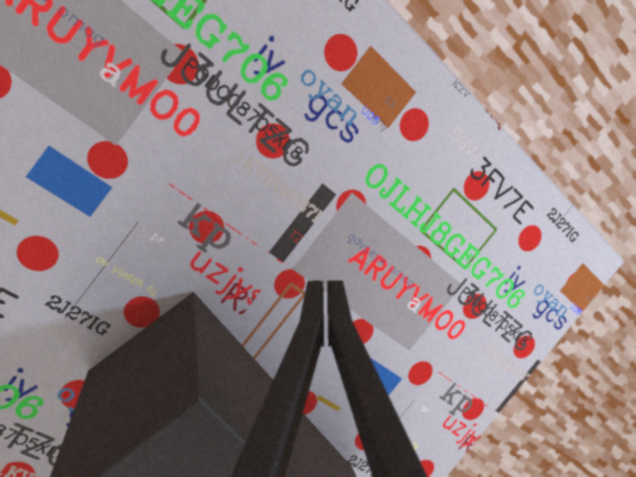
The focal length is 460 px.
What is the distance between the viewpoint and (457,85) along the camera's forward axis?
0.242 m

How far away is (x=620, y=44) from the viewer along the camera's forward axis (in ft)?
4.344

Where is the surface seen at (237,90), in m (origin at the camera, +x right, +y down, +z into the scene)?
(-0.038, -0.068, 0.214)

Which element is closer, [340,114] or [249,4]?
[249,4]

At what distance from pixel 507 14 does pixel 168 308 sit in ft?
4.230

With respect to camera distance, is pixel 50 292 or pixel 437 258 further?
pixel 437 258

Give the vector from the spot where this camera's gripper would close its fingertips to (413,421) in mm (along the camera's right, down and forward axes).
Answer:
(59, 99, 145)

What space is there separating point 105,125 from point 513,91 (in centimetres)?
129.2

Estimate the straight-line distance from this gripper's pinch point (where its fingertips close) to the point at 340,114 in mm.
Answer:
112

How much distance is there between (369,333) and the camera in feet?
0.882

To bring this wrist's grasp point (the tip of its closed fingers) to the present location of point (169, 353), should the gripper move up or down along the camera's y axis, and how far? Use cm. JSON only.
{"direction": "down", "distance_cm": 2.9}

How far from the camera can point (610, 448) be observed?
1.801m

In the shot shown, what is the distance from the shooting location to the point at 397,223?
0.835 feet

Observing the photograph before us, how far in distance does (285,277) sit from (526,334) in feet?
0.554

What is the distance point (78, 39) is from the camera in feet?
0.628

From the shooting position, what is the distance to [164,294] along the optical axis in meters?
0.230

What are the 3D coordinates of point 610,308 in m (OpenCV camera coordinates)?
(1.013, 0.242, 1.597)

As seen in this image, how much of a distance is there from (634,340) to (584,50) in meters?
1.051

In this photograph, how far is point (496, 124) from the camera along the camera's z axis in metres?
0.255

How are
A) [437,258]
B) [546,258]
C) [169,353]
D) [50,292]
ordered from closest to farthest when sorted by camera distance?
[169,353]
[50,292]
[437,258]
[546,258]

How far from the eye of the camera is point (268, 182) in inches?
9.02

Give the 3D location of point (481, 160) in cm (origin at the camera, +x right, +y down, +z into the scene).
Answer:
(9.1, -4.4, 25.8)

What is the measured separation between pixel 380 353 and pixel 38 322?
0.180 metres

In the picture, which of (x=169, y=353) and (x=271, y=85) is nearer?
(x=169, y=353)

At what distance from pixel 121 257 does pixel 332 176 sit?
0.362 feet

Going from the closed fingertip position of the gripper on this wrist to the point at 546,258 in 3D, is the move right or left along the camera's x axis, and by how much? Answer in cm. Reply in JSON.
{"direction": "right", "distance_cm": 14.1}

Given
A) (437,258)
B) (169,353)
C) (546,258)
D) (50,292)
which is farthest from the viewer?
(546,258)
